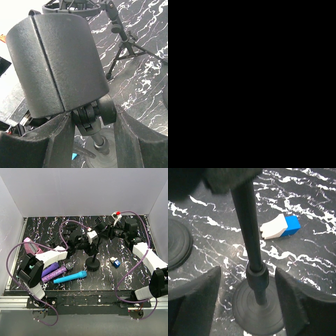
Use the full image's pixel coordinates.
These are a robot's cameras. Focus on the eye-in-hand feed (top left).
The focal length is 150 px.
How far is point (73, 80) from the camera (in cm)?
9.5
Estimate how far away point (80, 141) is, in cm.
42.2
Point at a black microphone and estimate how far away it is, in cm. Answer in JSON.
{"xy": [56, 63], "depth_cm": 9.1}
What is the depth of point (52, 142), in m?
0.060
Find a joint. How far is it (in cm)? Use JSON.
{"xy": [102, 108], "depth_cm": 12.5}
